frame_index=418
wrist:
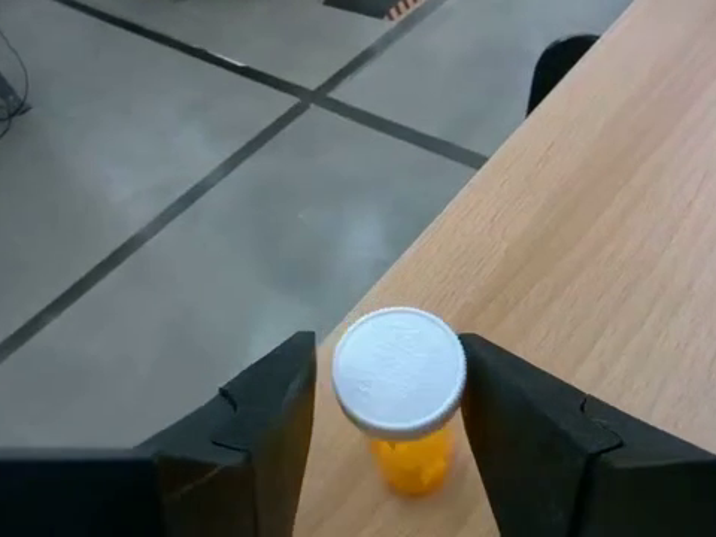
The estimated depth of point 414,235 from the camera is 1.48 meters.
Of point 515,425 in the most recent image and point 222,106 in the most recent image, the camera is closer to point 515,425 in the most recent image.
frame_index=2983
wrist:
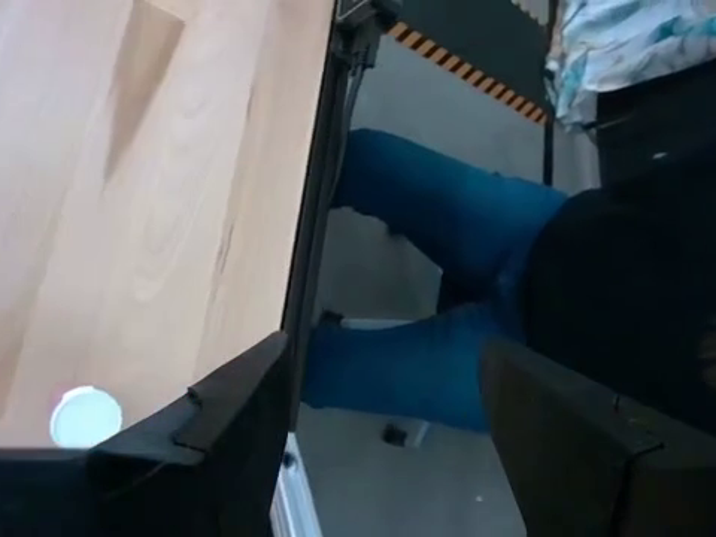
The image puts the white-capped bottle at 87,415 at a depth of 0.21 meters.
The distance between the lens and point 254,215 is 0.33 meters.
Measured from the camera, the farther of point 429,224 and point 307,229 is point 429,224.
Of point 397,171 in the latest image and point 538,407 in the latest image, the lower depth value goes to point 538,407 in the latest image.
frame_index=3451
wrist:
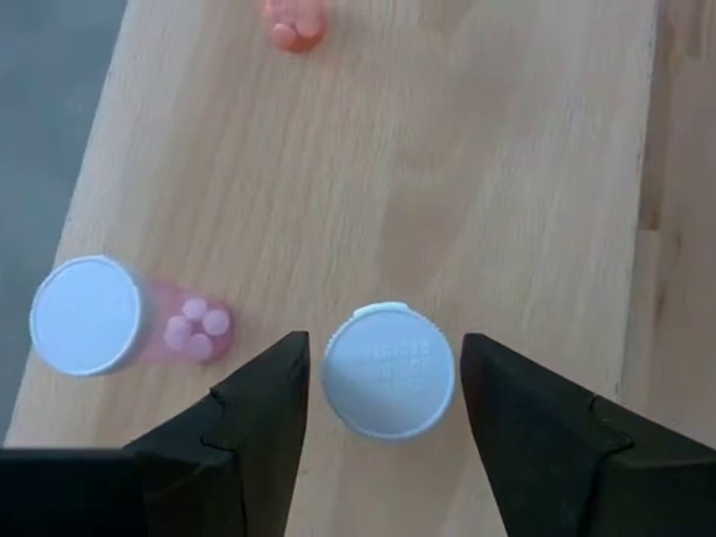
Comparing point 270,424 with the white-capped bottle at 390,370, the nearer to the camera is point 270,424.
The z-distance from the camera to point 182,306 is 0.14 meters.
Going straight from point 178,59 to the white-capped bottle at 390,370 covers 0.15 meters.
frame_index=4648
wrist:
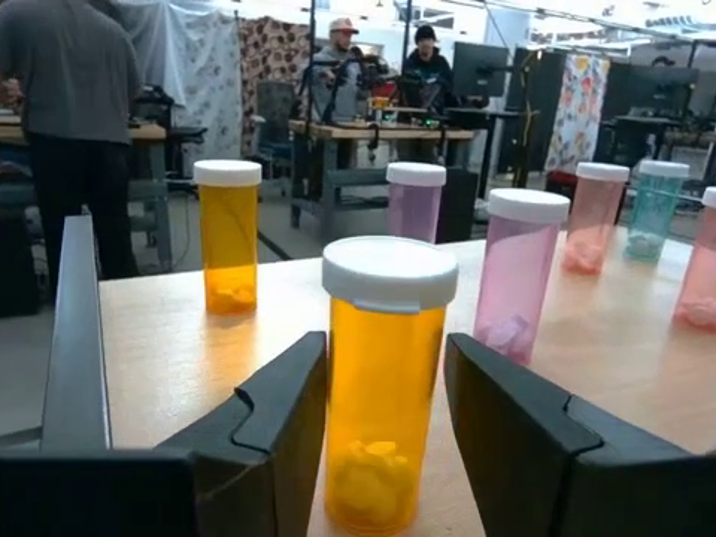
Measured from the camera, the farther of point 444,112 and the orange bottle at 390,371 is point 444,112.
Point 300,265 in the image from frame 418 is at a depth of 1.48 meters.
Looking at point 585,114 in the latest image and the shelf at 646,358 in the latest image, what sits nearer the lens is the shelf at 646,358 in the latest image.
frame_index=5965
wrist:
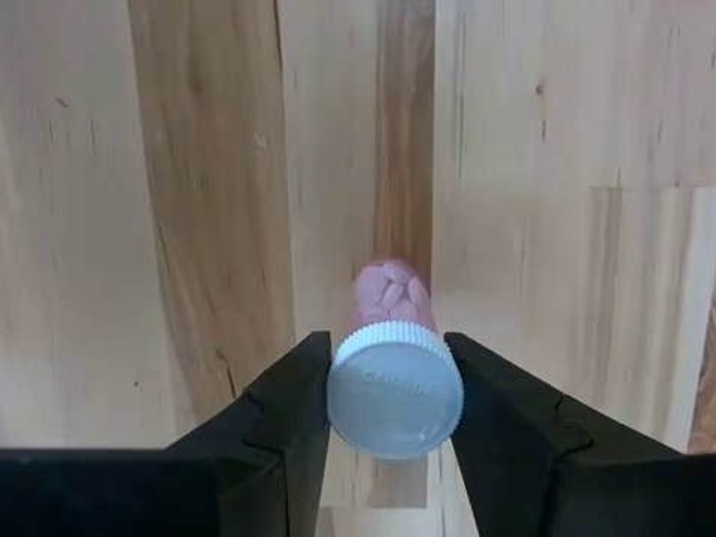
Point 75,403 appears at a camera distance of 0.17 meters.
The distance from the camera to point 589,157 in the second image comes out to 2.31 meters.
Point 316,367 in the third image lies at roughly 0.16 meters from the camera.
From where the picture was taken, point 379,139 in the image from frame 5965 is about 0.15 meters away.
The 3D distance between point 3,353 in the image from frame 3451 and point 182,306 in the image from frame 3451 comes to 1.18 meters.
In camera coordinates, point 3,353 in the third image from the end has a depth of 1.04 meters.
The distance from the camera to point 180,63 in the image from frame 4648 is 3.93 meters.
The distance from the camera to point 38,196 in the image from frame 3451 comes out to 1.09 meters.
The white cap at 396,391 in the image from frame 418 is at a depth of 0.09 meters.
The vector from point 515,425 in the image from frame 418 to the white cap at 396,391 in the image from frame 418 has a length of 0.02 meters.
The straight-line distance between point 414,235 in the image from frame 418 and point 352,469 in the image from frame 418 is 1.36 meters.
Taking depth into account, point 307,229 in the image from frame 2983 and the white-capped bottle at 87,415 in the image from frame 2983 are 0.19 meters apart.
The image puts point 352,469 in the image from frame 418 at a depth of 0.14 meters.
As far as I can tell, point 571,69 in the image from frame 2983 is 2.06 meters from the camera.
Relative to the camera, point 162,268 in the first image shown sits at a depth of 1.56 meters.
